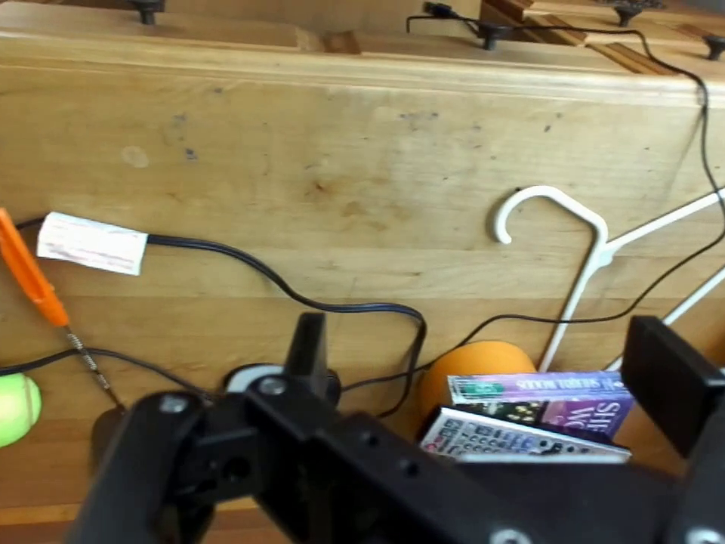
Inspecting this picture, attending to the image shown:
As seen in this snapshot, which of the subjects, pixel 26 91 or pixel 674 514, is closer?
pixel 674 514

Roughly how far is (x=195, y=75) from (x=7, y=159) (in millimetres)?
138

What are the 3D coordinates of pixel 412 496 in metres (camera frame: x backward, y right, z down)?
(-0.078, 0.007, 0.032)

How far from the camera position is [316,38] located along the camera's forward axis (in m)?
0.414

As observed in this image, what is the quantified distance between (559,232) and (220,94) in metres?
0.289

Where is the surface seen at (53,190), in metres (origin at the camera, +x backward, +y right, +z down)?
(-0.386, -0.213, -0.057)

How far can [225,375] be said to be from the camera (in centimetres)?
50.9

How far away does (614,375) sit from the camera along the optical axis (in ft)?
1.624

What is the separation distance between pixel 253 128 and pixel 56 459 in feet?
1.304

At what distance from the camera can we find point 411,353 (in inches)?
20.61

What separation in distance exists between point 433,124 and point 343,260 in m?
0.129

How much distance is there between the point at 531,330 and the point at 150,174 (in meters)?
0.361

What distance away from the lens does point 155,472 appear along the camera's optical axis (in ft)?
0.294

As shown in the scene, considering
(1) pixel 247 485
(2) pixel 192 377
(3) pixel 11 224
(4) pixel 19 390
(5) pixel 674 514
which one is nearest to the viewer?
(5) pixel 674 514

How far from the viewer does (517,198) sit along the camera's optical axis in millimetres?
430

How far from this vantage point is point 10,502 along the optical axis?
22.63 inches

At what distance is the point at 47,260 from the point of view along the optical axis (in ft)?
1.366

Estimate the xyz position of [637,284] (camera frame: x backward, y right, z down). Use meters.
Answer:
(-0.510, 0.253, 0.012)

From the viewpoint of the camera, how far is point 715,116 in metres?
0.419

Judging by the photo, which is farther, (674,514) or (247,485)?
(247,485)

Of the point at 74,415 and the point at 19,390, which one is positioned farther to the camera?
the point at 74,415

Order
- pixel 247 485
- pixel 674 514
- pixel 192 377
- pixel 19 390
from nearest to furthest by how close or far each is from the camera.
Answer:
1. pixel 674 514
2. pixel 247 485
3. pixel 19 390
4. pixel 192 377

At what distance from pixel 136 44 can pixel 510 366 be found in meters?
0.394
